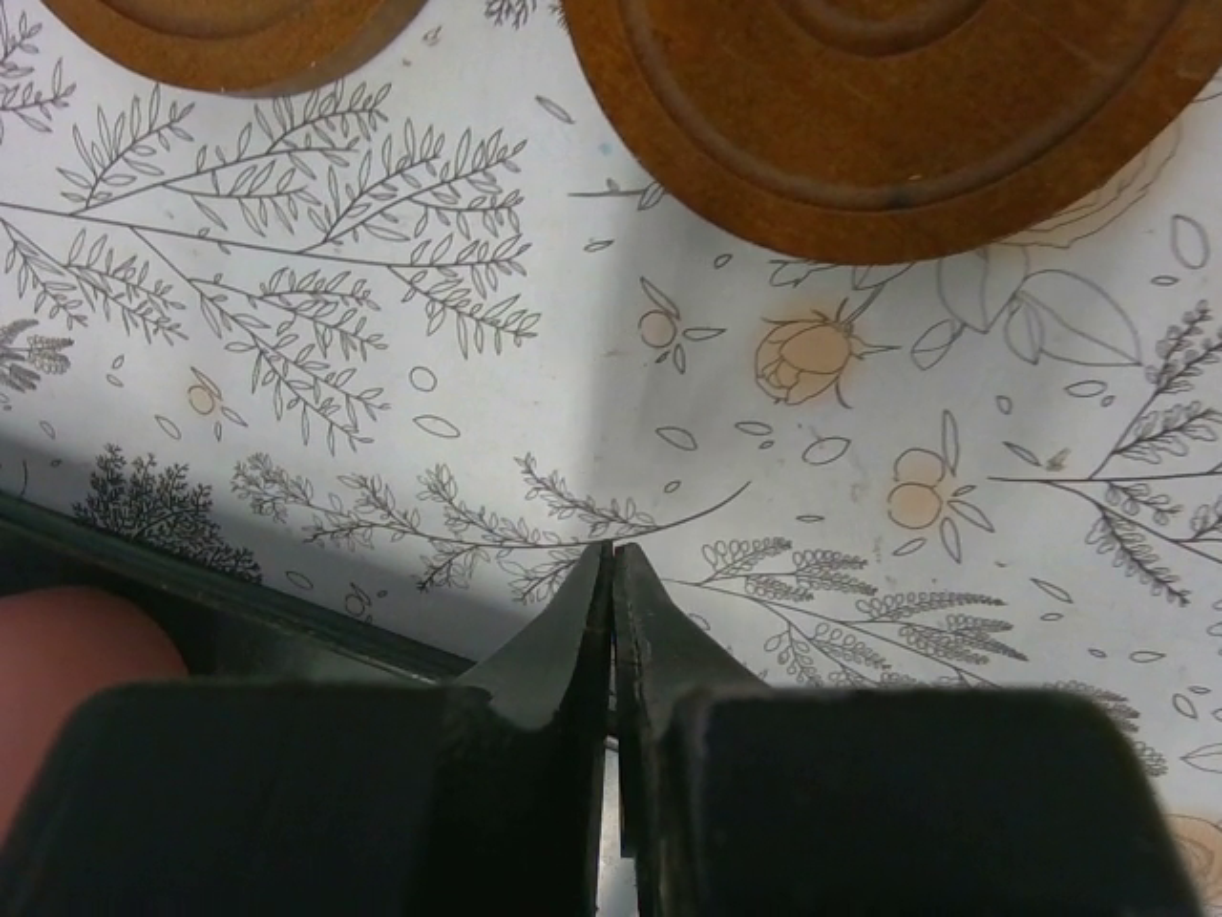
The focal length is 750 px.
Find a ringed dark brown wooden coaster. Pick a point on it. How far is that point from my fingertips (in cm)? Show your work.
Where the fingertips would meet: at (614, 560), depth ≈ 14.9 cm
Ringed dark brown wooden coaster: at (854, 132), depth ≈ 12.5 cm
Forward = object depth − fingertip depth = 12.5 − 14.9 = -2.4 cm
Right of the fingertips ≈ 4.1 cm
Down from the fingertips ≈ -7.5 cm
Distance = √(forward² + right² + down²) = √((-2.4)² + 4.1² + (-7.5)²) = 8.9 cm
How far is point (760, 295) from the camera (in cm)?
14.6
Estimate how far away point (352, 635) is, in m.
0.19
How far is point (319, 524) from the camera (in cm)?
18.9
